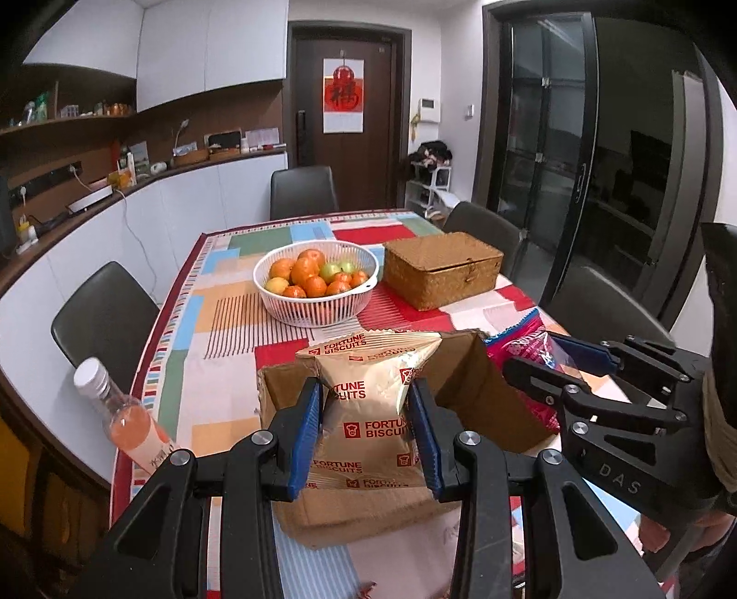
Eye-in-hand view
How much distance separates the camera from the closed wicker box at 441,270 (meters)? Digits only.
0.532
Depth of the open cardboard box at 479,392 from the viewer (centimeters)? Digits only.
30.5
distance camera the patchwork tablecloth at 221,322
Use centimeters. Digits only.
52.9
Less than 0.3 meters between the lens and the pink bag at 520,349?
yep
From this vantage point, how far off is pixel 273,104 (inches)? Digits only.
60.8
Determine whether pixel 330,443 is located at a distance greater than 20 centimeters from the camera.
nope
